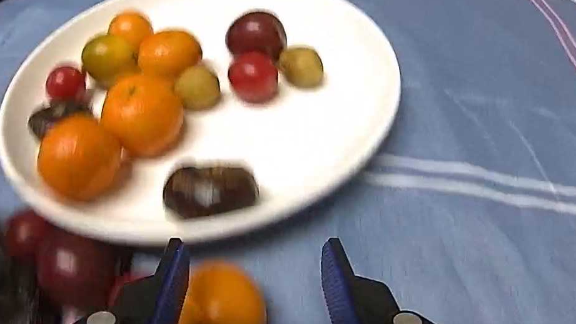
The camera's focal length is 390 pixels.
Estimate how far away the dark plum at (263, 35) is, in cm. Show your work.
Physical size ≈ 3.9 cm
Edges: (227, 31), (286, 39)
Size in the image = sqrt((286 - 227)^2 + (39 - 31)^2) = 60 px
Depth = focal length * physical size / size in the image = 390 * 3.9 / 60 = 25.4 cm
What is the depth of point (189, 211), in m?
0.158
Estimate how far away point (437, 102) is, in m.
0.229
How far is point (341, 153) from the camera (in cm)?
19.4
